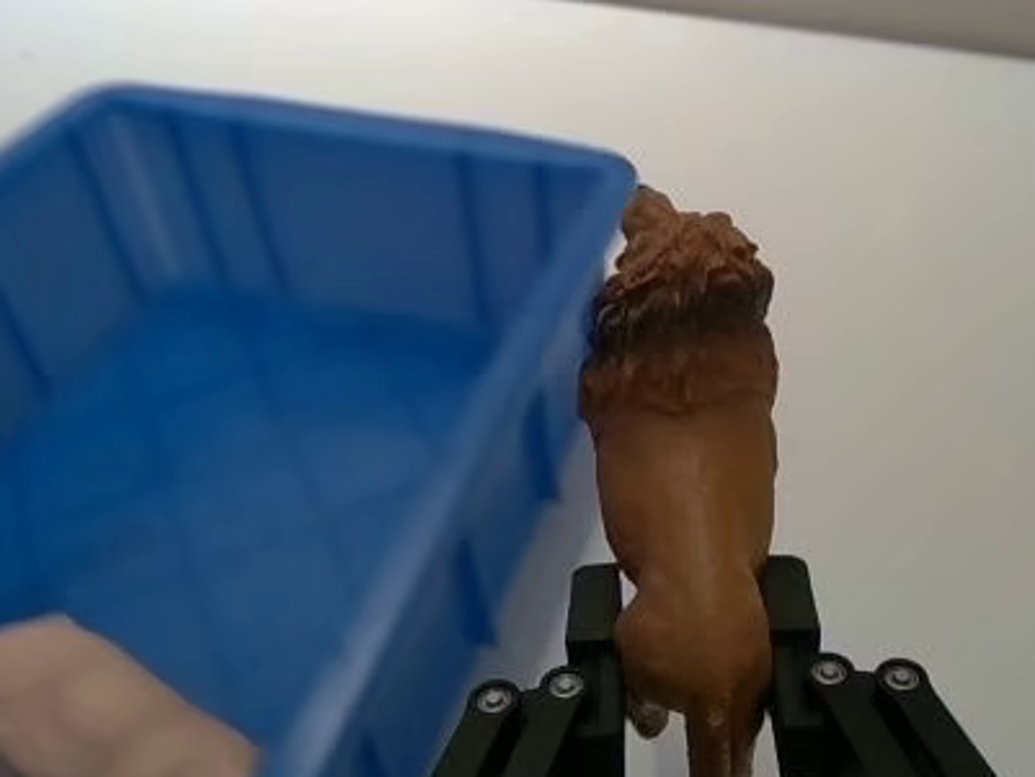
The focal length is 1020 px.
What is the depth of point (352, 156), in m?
0.300
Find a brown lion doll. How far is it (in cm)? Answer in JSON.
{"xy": [682, 414], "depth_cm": 16.5}
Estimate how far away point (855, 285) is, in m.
0.360
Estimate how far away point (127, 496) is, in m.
0.275
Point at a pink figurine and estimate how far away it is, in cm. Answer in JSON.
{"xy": [60, 744], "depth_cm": 19.0}
